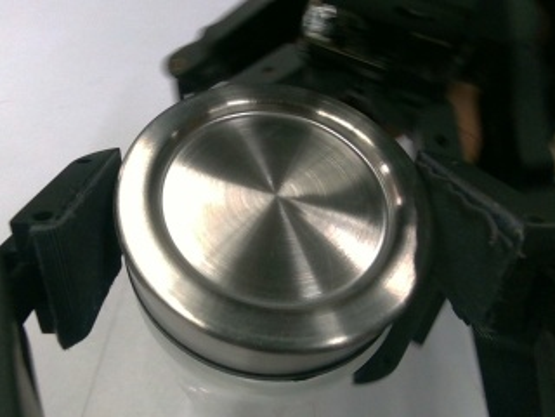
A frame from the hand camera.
Q: What's the camera's distance to the spot at (382, 397)? A rough figure will do. Don't use digits.
A: Twenty centimetres.
Q: Tell me how far into the scene the spot at (384, 395) sits, measured from the camera. A rough figure will do. Don't use digits.
A: Twenty centimetres.
Q: How far back from the lens is the spot at (214, 202)? A rough figure will do. Don't use digits.
A: Eight centimetres.
Q: Give me the depth of the spot at (311, 148). A rough figure will do. Don't use digits.
A: Nine centimetres.
Q: depth from camera for the spot at (196, 393)
A rough figure will do. Don't use digits.
A: Nineteen centimetres.
